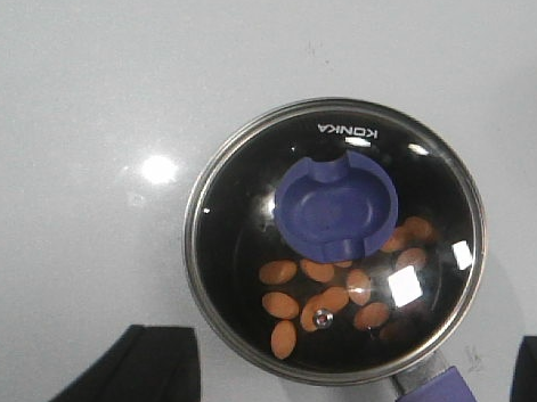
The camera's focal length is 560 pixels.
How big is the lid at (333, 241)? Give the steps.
Physical size ≈ 16.8 cm
Edges: (185, 241), (483, 241)
Apparent size = 483 - 185 = 298 px
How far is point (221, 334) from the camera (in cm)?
29.9
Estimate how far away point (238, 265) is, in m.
0.31
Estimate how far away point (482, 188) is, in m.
0.41
